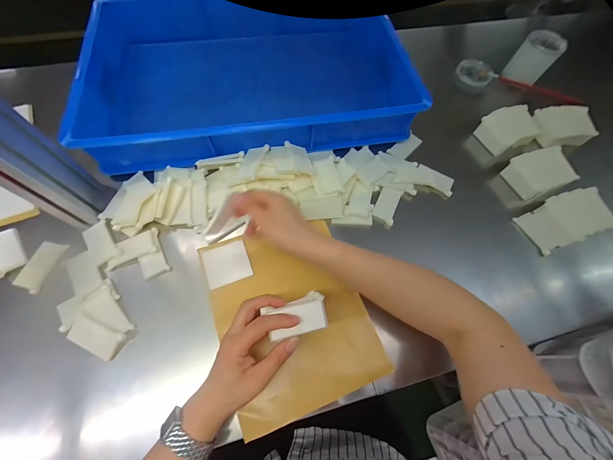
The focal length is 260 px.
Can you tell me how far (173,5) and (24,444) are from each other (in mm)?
806

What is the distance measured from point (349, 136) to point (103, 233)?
0.451 metres

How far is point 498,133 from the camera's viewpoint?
52.7cm

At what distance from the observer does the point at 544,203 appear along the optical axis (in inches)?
18.25

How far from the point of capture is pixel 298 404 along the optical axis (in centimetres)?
34.2

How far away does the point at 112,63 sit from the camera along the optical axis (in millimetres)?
526

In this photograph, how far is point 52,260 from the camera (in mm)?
389

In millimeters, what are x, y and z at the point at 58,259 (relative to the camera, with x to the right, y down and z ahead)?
(-374, 45, 390)

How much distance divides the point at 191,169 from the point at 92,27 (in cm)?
33.0

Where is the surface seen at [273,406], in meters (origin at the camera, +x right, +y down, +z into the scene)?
(-0.043, 0.231, 0.338)

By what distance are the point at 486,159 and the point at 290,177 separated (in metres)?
0.425

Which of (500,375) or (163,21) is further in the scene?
(163,21)

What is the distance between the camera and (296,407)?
340 mm

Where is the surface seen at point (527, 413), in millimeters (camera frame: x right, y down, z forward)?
(174, 145, 204)

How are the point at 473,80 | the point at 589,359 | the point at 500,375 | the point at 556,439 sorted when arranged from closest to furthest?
1. the point at 556,439
2. the point at 500,375
3. the point at 589,359
4. the point at 473,80

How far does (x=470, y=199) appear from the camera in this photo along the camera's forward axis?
0.589 m

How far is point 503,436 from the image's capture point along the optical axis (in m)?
0.204

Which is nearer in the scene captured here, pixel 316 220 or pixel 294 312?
pixel 294 312

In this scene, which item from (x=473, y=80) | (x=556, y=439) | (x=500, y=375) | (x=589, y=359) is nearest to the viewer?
(x=556, y=439)

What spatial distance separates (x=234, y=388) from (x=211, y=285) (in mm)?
151

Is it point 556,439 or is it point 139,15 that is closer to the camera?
point 556,439

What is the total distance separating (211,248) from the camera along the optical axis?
407mm

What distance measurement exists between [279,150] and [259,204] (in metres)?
0.166
